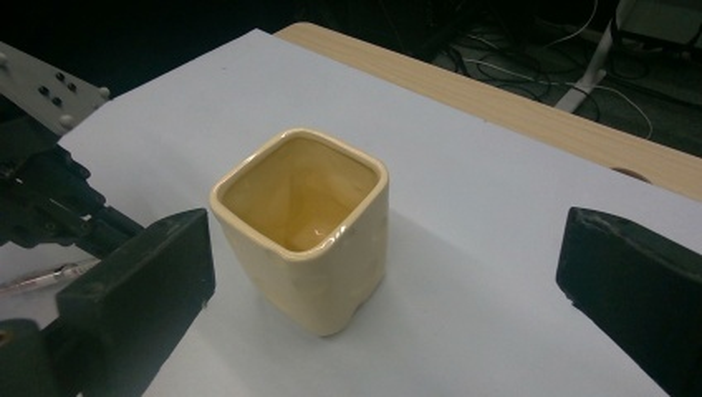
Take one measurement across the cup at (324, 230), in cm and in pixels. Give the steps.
Actual span ≈ 12.2 cm
Endpoints: (256, 153), (375, 288)
Span in pixels = √((375 - 256)² + (288 - 153)²) = 180 px
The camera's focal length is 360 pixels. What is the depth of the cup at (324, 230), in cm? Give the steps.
Depth = focal length × actual span / span in pixels = 360 × 12.2 / 180 = 24.4 cm
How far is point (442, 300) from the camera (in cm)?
26.4
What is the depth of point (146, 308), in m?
0.064
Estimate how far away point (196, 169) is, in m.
0.375
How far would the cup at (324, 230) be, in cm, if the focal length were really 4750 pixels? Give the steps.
Depth = focal length × actual span / span in pixels = 4750 × 12.2 / 180 = 321.9 cm
